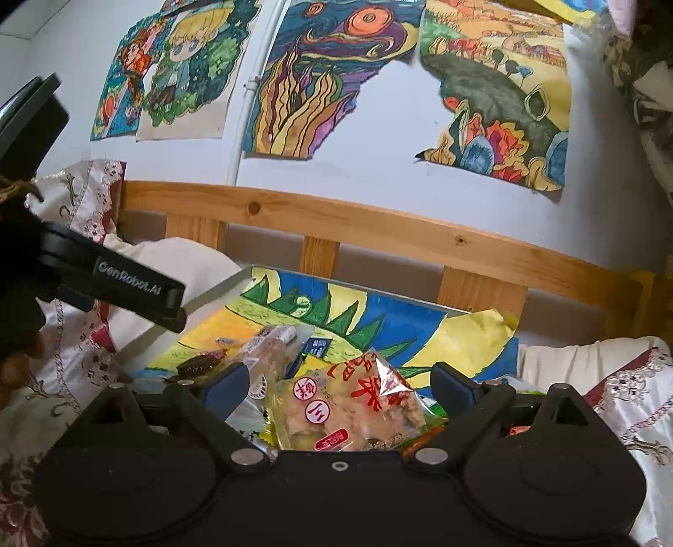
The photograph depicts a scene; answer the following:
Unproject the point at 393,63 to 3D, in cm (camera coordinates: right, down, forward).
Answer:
(8.4, -36.0, 40.1)

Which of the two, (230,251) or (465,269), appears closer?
(465,269)

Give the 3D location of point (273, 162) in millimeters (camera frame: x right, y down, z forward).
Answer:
(-111, -210, 479)

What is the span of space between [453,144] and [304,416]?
0.415m

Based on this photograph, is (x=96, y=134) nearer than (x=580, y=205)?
No

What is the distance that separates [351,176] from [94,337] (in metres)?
0.411

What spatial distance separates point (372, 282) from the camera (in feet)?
1.364

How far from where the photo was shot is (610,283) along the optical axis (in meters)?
0.321

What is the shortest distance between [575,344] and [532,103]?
37.2 centimetres

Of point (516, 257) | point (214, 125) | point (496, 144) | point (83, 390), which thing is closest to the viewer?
point (83, 390)

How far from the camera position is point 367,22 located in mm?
391

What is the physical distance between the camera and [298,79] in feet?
1.444

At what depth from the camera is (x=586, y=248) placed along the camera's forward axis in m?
0.378

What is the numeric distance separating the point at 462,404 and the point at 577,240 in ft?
1.451

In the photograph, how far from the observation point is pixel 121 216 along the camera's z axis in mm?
501

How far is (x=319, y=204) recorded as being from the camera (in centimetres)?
40.4

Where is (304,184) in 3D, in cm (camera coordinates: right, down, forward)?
(-5.7, -16.6, 47.5)

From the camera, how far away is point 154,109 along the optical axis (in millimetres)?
511

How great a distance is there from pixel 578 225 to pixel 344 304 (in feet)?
1.256

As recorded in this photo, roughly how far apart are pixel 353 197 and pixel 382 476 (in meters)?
0.444

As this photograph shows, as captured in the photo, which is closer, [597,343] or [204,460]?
[204,460]

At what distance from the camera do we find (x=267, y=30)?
1.410 ft

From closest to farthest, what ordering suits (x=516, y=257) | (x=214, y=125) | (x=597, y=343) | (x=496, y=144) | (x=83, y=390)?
1. (x=83, y=390)
2. (x=597, y=343)
3. (x=516, y=257)
4. (x=496, y=144)
5. (x=214, y=125)
